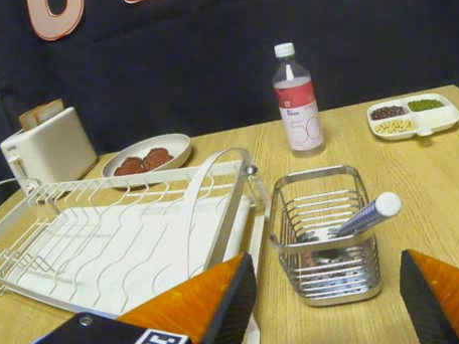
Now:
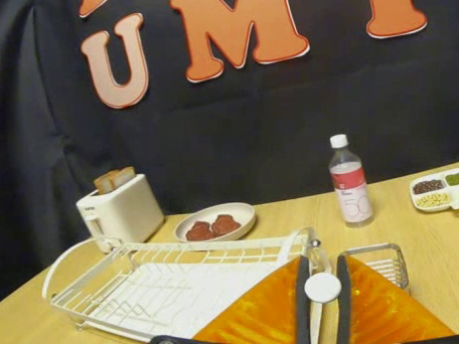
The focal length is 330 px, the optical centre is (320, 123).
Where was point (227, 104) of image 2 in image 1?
[165, 24]
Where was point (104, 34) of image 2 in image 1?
out of view
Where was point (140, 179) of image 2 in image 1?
[68, 113]
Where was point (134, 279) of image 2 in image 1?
[52, 228]
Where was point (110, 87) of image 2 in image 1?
[45, 18]
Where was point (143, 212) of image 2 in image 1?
[71, 150]
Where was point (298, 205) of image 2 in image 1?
[241, 135]
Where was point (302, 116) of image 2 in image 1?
[247, 35]
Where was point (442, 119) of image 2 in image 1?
[403, 44]
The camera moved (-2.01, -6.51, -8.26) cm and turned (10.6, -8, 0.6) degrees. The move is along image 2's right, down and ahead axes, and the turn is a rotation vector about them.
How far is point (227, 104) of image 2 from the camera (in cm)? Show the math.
Match in image 1: (165, 24)
Lens distortion: too large to triangulate
Estimated depth ≈ 83.2 cm
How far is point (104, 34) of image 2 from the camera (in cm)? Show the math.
Match in image 1: out of view, so can't triangulate
Estimated depth ≈ 83.2 cm
